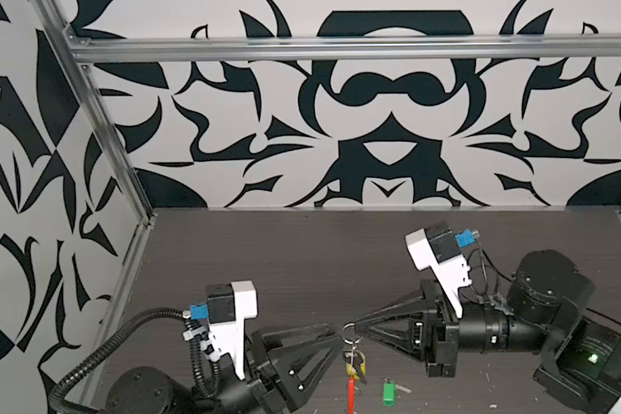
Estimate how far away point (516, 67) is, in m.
1.001
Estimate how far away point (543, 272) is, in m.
0.475
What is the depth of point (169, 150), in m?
1.149
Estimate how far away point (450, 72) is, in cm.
101.7
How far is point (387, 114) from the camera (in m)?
1.084
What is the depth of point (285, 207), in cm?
127.2
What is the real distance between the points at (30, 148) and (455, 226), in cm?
88.9
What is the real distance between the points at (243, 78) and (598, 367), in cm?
84.5
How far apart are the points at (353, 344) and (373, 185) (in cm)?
73.5
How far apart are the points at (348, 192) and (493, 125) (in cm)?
36.5
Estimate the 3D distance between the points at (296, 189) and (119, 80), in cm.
43.0
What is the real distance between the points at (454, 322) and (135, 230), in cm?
101.3
